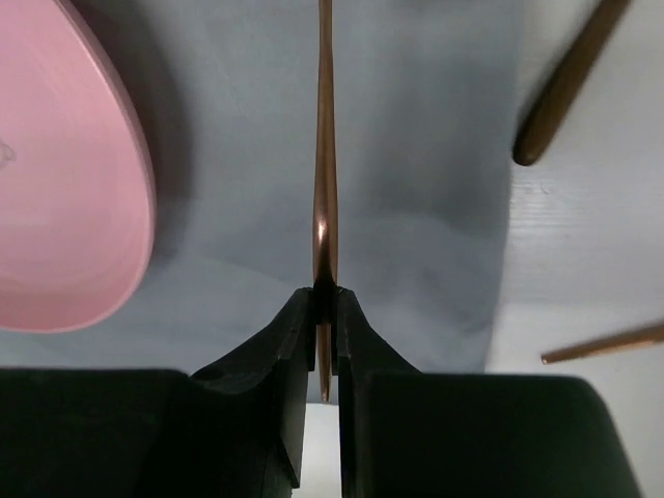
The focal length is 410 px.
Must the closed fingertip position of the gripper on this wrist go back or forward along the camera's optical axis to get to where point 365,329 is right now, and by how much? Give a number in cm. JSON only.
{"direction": "back", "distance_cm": 4.5}

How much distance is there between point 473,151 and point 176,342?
18.6 centimetres

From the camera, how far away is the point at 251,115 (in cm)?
15.5

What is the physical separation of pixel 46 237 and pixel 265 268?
4.37 inches

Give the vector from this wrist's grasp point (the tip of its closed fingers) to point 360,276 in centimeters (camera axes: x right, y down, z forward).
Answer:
(1.5, -0.5, 4.0)

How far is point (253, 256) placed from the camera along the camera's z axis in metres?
0.19

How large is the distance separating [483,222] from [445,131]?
42mm

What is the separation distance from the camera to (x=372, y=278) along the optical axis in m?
0.19

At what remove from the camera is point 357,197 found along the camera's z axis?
0.551 feet

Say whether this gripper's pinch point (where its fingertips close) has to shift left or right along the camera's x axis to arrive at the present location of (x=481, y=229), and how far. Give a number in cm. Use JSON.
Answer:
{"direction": "right", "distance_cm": 6.4}

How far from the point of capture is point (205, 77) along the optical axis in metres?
0.15

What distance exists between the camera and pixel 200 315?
0.21 m

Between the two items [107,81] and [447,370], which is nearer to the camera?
[107,81]

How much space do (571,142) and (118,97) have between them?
0.16 meters

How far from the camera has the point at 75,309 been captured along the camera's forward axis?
0.20 m

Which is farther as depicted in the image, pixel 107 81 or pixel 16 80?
pixel 16 80

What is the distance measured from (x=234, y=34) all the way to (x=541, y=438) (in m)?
0.15

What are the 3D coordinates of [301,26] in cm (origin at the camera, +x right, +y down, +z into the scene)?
(-1.4, -7.4, 13.7)

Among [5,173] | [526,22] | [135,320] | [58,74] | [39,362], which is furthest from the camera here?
[39,362]

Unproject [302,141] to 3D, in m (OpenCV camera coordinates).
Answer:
(-0.015, -0.041, 0.159)

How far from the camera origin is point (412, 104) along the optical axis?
0.14 meters

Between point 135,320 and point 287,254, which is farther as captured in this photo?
point 135,320

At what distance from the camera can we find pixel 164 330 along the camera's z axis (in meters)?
0.23

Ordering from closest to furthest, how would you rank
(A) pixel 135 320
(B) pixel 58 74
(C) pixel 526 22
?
1. (C) pixel 526 22
2. (B) pixel 58 74
3. (A) pixel 135 320

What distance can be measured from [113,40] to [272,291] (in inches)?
4.77

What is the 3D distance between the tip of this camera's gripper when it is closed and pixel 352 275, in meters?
0.04

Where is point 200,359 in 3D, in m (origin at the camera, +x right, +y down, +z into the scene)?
(-0.081, 0.066, 0.234)
